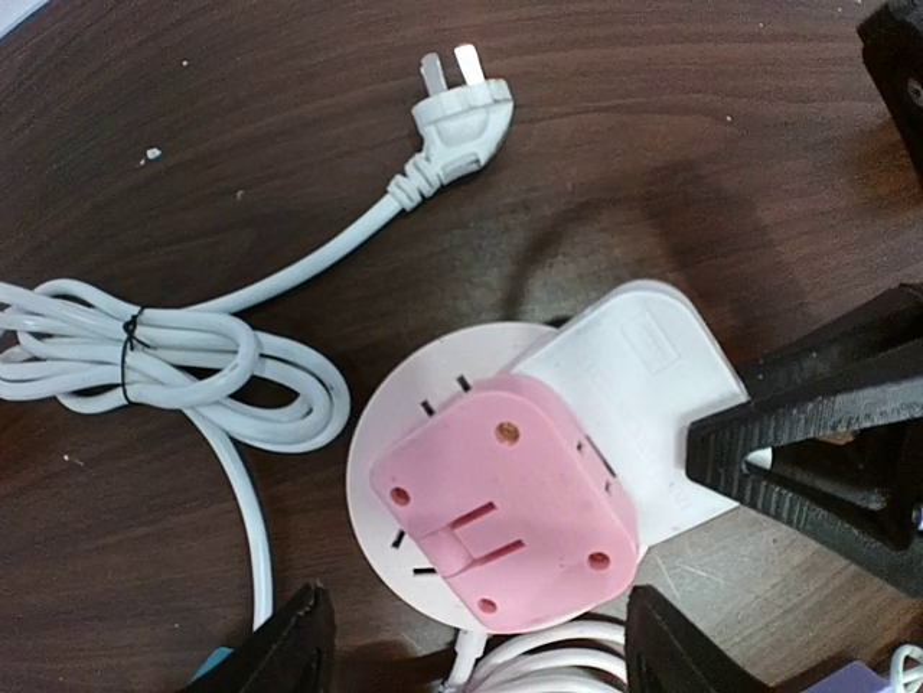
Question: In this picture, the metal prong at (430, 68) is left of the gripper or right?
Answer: Left

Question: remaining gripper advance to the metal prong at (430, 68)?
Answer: 110 mm

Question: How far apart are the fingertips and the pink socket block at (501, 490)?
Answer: 30 mm

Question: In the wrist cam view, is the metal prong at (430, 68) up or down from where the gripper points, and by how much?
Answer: Up: 118 mm

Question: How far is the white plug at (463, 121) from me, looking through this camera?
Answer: 149 mm

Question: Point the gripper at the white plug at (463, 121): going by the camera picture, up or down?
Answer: Up

